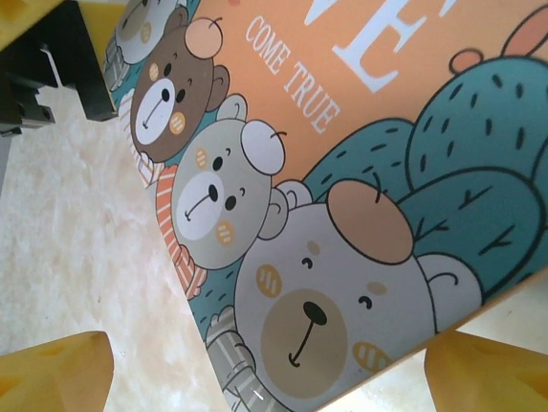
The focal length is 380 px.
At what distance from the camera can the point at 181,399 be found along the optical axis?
0.224m

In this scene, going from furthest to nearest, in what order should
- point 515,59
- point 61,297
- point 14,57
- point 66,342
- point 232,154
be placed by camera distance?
point 61,297
point 14,57
point 232,154
point 66,342
point 515,59

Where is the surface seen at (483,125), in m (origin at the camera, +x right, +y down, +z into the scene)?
(0.035, -0.013, 0.064)

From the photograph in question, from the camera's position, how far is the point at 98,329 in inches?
11.96

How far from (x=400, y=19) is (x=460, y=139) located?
2.9 cm

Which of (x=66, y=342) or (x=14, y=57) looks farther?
(x=14, y=57)

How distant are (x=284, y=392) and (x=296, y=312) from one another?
18 millimetres

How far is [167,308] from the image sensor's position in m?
0.242

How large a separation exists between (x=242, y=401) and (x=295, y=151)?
63mm

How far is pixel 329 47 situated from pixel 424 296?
59 mm

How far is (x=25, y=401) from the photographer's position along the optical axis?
0.061 m

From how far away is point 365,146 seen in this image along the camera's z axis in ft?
0.256

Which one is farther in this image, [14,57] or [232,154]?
[14,57]

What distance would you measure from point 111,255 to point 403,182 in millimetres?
282

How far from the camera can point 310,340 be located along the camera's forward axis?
8.2 centimetres

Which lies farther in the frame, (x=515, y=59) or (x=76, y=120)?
(x=76, y=120)

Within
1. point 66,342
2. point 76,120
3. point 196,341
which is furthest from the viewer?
point 76,120

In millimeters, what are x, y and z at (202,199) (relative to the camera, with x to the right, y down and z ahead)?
(-22, -2, 113)

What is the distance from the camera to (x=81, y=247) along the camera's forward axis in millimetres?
342

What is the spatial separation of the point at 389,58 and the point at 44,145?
0.480 metres

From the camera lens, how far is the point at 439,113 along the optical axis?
0.069m

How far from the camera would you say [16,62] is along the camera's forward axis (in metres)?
0.165

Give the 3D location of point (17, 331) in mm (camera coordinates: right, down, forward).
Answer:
(-307, 149, 439)
